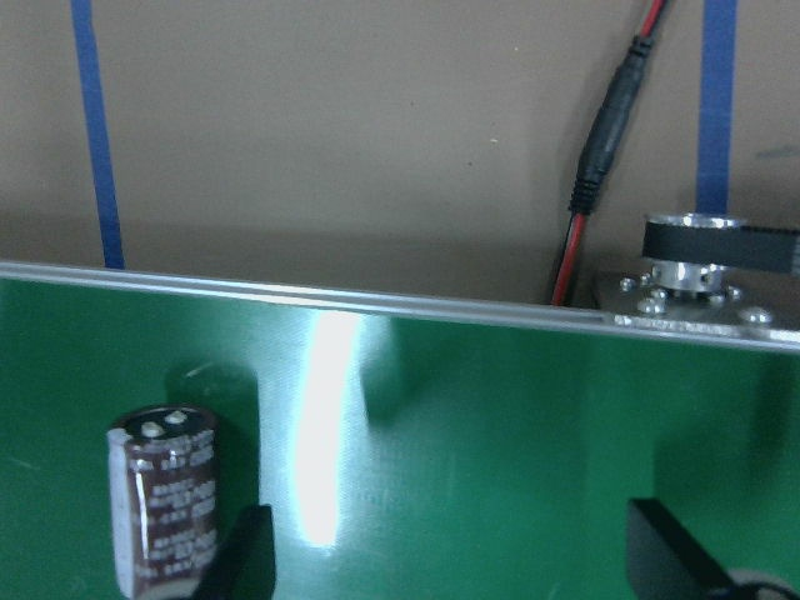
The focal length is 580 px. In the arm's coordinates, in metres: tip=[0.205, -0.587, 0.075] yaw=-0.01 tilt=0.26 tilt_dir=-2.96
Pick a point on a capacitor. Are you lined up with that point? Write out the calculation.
Capacitor: pixel (163, 450)
Where the gripper would land: (454, 491)
Error right in the image ≈ -0.078 m
Error up in the image ≈ 0.018 m
Image right, in the arm's axes = (cos(yaw), sin(yaw)) = (cos(-0.01), sin(-0.01)) = (1.000, -0.010)
Image up, in the arm's axes = (-sin(yaw), cos(yaw)) = (0.010, 1.000)
Move = error right × image right + error up × image up = -0.078 × (1.000, -0.010) + 0.018 × (0.010, 1.000) = (-0.078, 0.019) m
Goal = tip + move = (0.205, -0.587) + (-0.078, 0.019) = (0.127, -0.568) m
Length of the move = √((-0.078)² + 0.019²) = 0.080 m
Lined up (within 0.02 m)? 0.080 ≥ 0.02, so no
